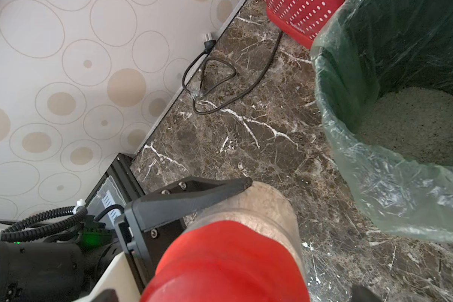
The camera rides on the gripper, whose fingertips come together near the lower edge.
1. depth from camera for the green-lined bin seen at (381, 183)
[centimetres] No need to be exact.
Roughly 21 cm.
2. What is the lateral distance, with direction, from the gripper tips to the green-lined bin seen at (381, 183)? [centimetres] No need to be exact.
12 cm right, approximately.
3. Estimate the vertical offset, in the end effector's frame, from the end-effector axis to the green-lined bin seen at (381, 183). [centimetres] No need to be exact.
The gripper should go 2 cm down.
